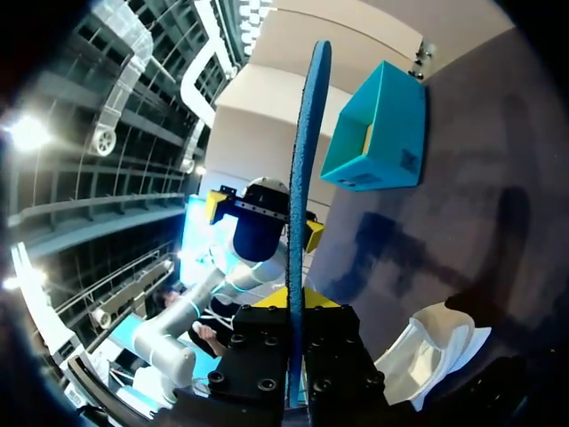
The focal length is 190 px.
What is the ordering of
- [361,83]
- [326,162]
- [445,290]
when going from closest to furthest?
[445,290]
[326,162]
[361,83]

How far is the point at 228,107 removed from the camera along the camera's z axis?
140.2cm

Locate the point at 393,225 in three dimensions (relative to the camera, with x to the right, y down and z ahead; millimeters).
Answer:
(224, 15, 394)

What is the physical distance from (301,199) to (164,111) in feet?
20.171

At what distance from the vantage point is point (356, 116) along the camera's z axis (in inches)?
24.62

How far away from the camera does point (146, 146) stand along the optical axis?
148.13 inches

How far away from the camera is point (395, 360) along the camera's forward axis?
169 millimetres

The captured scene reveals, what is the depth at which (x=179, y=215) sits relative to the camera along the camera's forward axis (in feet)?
20.009

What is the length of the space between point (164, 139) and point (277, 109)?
16.575ft

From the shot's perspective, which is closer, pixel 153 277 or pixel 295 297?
pixel 295 297

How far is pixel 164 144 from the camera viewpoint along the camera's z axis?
455.1cm

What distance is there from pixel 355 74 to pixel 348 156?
5.421 feet

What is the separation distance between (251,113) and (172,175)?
573.3 centimetres

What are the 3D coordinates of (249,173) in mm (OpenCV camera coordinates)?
(-483, -457, 1825)

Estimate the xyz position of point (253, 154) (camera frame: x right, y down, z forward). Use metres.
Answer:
(-0.415, -0.622, 1.699)

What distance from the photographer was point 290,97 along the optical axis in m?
1.529

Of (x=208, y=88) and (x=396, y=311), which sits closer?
(x=396, y=311)

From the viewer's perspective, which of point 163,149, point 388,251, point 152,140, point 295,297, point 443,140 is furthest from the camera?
point 163,149

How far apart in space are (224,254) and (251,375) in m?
1.822

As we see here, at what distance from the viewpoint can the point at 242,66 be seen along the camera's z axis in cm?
460.0

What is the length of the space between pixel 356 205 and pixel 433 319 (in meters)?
0.522

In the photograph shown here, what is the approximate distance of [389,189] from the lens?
17.59 inches

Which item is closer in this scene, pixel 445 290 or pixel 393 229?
pixel 445 290
